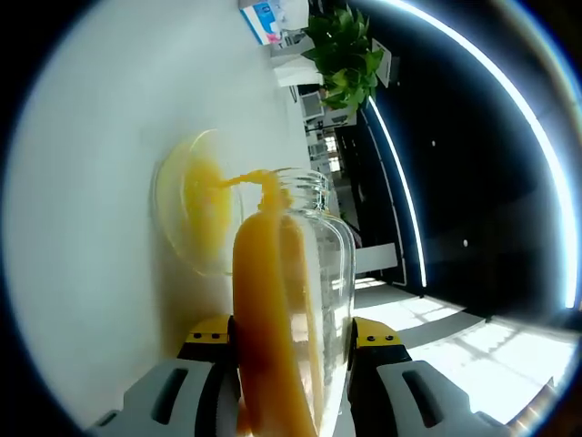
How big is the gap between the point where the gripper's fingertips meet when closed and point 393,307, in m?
3.982

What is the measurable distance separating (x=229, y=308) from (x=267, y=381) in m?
0.070

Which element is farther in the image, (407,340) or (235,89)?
(407,340)

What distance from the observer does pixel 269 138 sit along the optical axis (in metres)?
0.297

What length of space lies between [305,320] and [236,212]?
116mm

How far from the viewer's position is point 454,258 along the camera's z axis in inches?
96.21

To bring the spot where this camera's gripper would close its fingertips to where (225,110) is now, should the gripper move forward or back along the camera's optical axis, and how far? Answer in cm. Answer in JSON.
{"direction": "forward", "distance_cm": 2.9}

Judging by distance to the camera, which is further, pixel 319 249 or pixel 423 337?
pixel 423 337

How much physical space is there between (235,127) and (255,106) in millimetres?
107

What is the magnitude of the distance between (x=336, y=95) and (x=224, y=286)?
1.804ft

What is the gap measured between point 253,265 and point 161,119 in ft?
0.325

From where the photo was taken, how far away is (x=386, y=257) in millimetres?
4602

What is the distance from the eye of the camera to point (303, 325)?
7.5cm

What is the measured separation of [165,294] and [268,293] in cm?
5.3

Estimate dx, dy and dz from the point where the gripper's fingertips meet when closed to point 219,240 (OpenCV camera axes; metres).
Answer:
(-0.069, -0.044, 0.003)

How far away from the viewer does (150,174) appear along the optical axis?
7.4 cm

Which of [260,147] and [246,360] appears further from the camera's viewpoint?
[260,147]

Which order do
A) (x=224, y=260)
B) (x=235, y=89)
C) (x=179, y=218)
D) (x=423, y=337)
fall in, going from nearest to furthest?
(x=179, y=218) → (x=224, y=260) → (x=235, y=89) → (x=423, y=337)

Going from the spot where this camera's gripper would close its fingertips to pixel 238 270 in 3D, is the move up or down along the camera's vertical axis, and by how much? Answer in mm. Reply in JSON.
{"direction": "up", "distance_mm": 35}

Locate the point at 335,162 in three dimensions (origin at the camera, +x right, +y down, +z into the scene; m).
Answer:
(0.932, -1.638, 4.819)

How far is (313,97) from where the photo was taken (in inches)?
103.76

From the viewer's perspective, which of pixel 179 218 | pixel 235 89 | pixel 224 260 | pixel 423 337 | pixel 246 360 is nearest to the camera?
pixel 246 360

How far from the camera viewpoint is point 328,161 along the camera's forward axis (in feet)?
15.339

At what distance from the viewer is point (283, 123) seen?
439 millimetres

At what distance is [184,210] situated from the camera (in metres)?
0.098

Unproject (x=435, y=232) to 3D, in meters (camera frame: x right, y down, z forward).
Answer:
(2.525, 0.141, 2.955)

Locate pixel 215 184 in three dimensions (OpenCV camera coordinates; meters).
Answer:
(-0.064, -0.031, 0.134)
